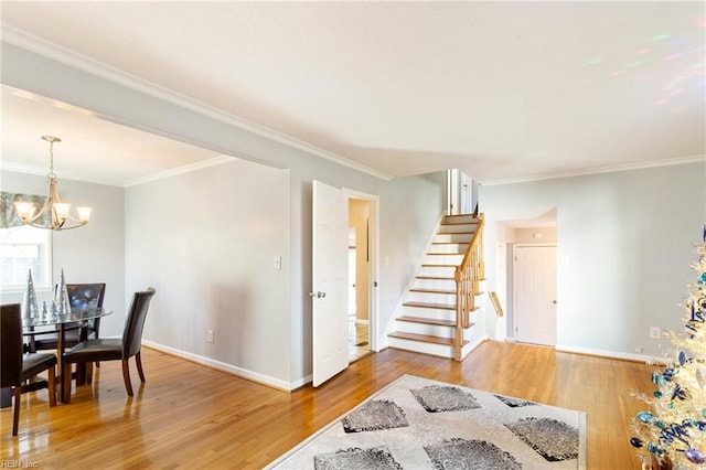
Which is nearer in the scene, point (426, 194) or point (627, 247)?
point (627, 247)

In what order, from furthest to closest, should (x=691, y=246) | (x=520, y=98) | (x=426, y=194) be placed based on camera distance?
1. (x=426, y=194)
2. (x=691, y=246)
3. (x=520, y=98)

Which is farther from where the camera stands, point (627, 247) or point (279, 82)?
point (627, 247)

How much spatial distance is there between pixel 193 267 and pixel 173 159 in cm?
132

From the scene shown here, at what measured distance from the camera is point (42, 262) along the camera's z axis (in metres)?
4.54

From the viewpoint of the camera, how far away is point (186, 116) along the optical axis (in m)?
2.39

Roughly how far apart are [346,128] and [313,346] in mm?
2060

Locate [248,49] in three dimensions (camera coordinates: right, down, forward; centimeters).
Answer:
(-53, -95, 175)

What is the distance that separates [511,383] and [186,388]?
10.7ft

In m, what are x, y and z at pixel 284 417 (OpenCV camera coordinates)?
(-0.56, 1.47, 2.76)

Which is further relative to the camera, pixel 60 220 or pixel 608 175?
pixel 608 175

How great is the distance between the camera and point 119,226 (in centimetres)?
530

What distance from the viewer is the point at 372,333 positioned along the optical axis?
4.64 m

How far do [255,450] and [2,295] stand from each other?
13.5 feet

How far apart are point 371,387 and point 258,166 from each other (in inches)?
99.7

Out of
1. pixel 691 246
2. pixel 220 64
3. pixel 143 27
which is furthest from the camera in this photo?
pixel 691 246

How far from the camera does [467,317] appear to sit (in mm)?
4457

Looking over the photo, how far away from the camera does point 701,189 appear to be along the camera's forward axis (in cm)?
391

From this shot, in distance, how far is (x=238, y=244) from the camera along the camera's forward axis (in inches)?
149

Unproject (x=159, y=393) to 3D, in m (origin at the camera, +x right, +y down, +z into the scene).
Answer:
(-1.85, 1.51, 3.28)

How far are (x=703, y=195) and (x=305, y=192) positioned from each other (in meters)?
4.50

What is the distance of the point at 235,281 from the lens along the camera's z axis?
379 cm

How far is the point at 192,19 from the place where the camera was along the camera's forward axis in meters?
1.52
